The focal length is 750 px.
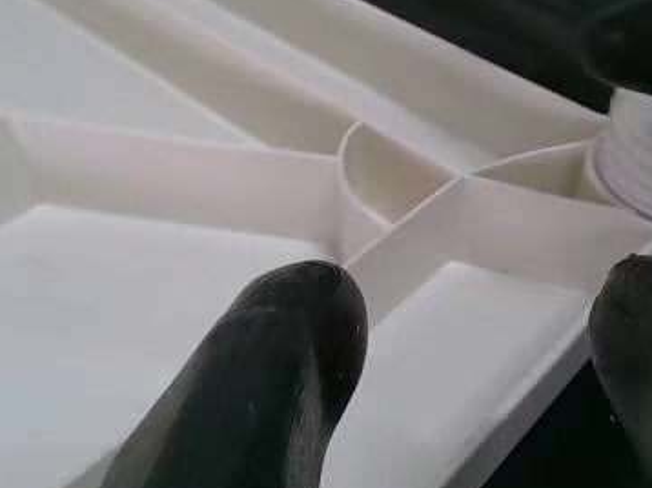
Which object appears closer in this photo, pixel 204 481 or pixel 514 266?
pixel 204 481

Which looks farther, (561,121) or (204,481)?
(561,121)

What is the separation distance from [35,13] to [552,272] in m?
0.225

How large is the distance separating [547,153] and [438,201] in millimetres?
34

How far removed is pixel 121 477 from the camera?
65 millimetres

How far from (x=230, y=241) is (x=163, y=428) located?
0.149 metres

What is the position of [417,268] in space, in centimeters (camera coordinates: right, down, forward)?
(2.4, 0.6, 18.8)

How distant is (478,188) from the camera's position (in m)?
0.196

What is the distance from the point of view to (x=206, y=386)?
0.069 m

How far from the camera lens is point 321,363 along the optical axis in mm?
82

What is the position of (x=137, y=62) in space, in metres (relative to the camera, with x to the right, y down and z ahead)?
(-0.066, -0.064, 0.270)

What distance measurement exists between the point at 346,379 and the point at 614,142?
0.369 feet

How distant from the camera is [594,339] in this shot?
0.318 ft

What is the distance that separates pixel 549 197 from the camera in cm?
18.8

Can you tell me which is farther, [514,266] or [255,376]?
[514,266]

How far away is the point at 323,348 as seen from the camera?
0.083m

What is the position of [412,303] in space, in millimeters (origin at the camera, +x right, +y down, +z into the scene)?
(22, 15, 185)

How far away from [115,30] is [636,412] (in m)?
0.245

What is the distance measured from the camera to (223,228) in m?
0.218

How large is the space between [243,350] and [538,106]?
0.520ft

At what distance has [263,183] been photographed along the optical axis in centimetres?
21.4
